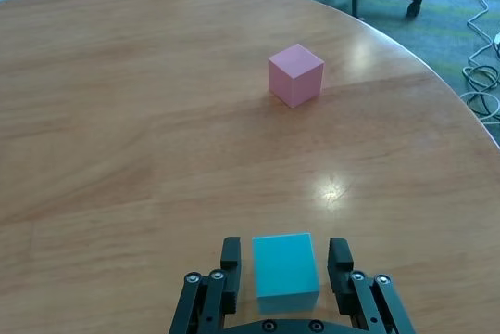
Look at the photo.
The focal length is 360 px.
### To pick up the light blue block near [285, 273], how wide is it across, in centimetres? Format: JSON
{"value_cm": 2.9}

